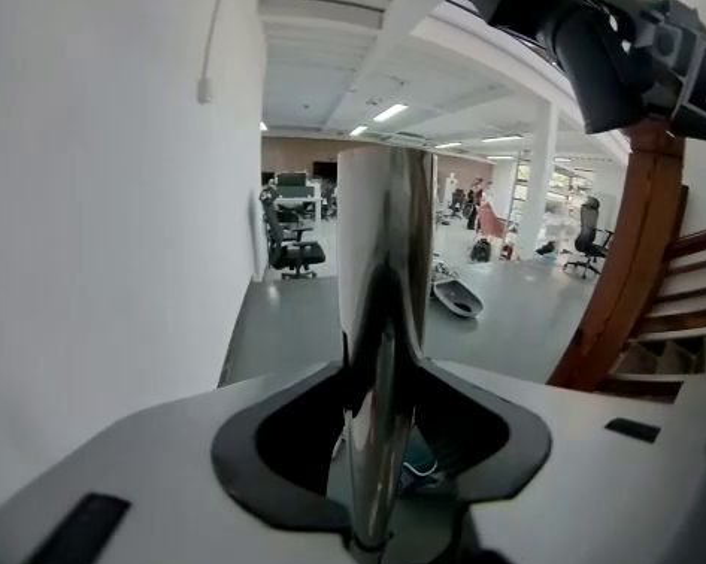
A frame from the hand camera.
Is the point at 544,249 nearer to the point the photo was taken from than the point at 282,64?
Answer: no
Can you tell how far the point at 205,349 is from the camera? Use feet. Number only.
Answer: 3.0
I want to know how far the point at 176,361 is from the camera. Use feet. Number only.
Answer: 2.2
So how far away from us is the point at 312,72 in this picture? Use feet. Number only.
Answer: 8.7
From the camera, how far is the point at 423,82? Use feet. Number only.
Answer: 8.8
